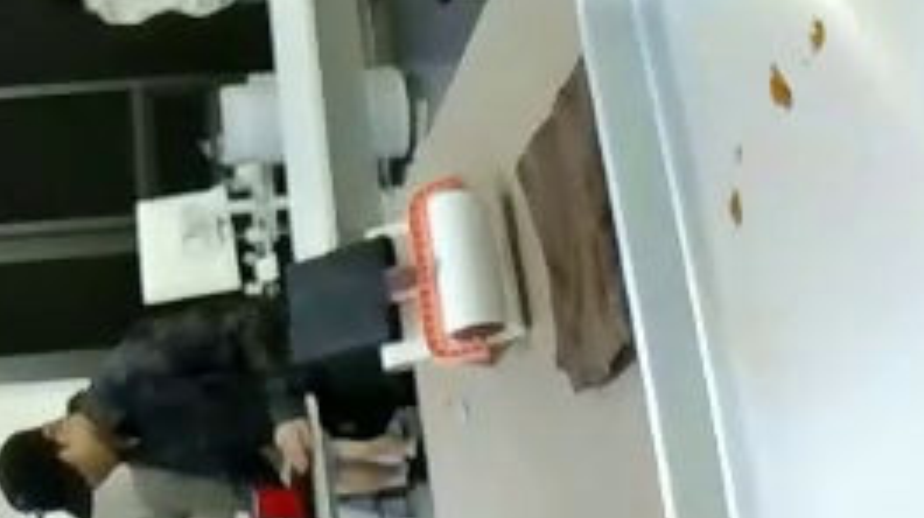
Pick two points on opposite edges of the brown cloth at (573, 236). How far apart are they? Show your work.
Real size ≈ 16.8 cm
Edges: (549, 110), (601, 381)
Size in pixels = √((601 - 549)² + (381 - 110)²) = 276 px
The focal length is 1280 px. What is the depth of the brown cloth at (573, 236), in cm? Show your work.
Depth = focal length × real size / size in pixels = 1280 × 16.8 / 276 = 77.9 cm
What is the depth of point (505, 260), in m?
0.898
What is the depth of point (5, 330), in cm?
585.5
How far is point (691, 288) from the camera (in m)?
0.592
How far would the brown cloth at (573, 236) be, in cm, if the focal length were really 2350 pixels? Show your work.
Depth = focal length × real size / size in pixels = 2350 × 16.8 / 276 = 143.0 cm
